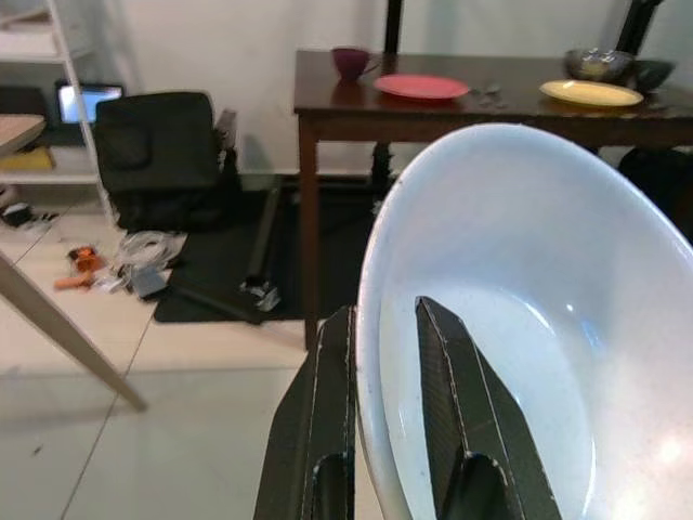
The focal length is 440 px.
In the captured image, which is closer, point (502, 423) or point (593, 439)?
point (502, 423)

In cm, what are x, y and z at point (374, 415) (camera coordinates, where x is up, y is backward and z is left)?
(-2.7, -7.7, -0.4)

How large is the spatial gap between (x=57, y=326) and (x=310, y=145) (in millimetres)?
554

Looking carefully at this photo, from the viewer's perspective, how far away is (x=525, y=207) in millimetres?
149

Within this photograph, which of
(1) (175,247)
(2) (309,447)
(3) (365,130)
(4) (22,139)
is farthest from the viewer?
(1) (175,247)

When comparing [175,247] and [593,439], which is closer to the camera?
[593,439]

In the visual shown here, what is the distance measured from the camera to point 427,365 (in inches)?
3.50

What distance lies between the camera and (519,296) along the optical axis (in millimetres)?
161

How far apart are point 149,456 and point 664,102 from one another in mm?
1347

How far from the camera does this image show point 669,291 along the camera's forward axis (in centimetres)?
14.8

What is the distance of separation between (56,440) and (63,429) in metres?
0.023

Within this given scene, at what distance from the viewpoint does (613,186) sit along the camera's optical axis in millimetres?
144

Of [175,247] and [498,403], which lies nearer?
[498,403]

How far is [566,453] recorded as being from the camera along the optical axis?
5.55 inches

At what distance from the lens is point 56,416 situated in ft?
3.156

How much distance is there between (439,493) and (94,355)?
0.909 metres

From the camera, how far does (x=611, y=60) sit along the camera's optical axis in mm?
1101

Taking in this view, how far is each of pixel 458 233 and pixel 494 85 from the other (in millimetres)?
1021

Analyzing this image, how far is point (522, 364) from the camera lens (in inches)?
5.87

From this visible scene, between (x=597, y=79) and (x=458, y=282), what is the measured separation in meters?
1.187

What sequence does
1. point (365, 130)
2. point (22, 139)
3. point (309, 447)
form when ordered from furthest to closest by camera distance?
1. point (365, 130)
2. point (22, 139)
3. point (309, 447)

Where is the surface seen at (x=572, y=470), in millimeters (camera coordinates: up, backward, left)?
(-67, -138, -70)

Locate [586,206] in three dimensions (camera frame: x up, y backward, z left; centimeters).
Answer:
(1.8, -15.0, -8.0)
